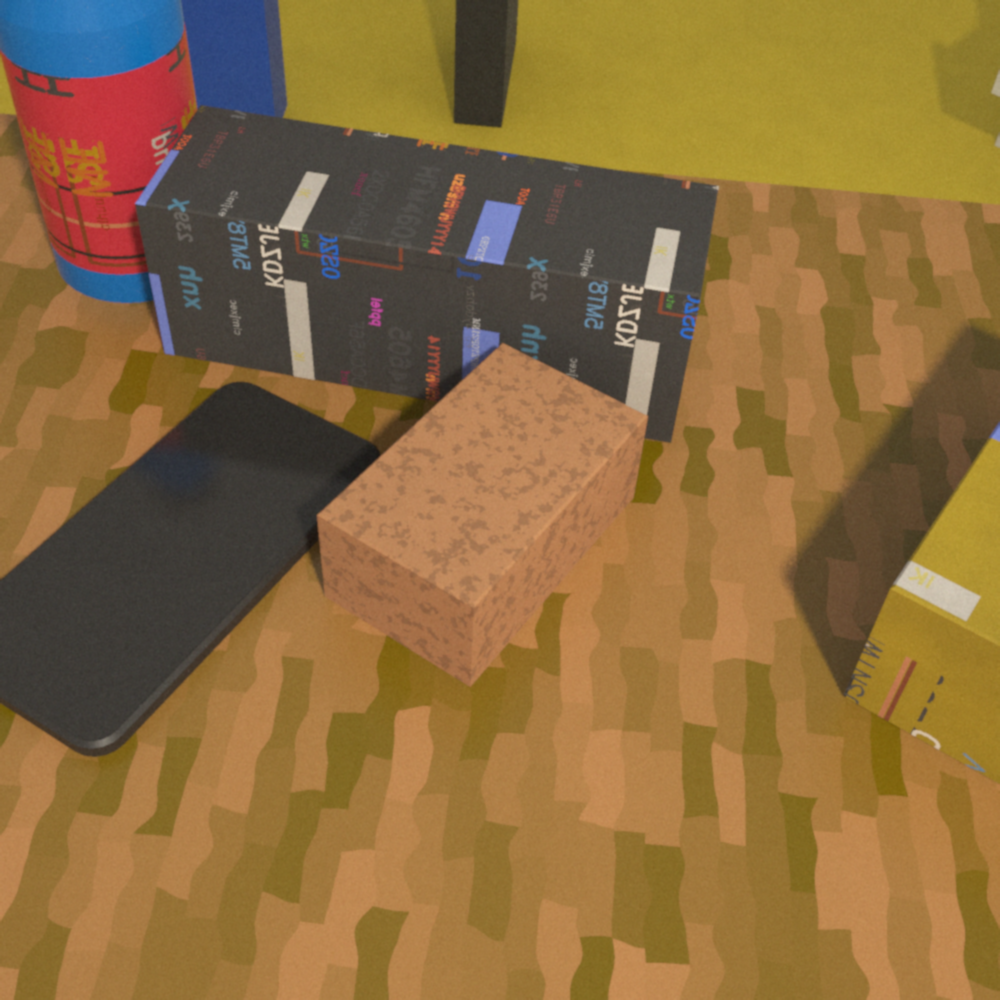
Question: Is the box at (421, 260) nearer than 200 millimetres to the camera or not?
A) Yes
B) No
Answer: B

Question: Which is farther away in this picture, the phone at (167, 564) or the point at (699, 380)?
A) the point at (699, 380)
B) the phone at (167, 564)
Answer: A

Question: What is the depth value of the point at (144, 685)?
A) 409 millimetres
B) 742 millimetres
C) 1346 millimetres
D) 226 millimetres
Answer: A

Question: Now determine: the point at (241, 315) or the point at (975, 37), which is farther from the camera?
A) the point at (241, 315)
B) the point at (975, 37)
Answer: B

